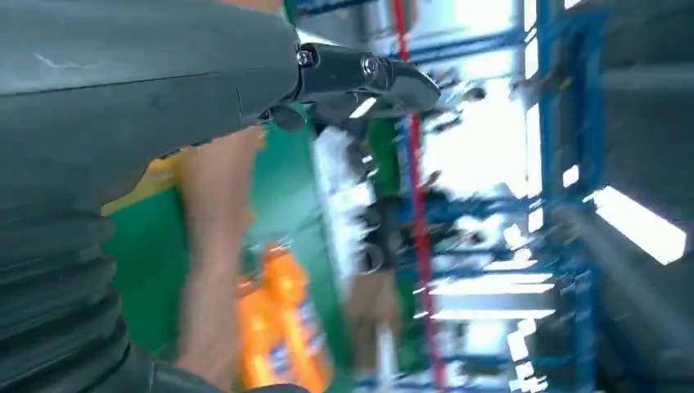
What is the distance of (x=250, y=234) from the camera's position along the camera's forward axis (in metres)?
0.586

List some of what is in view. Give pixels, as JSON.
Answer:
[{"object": "orange bottle", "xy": [286, 324]}]
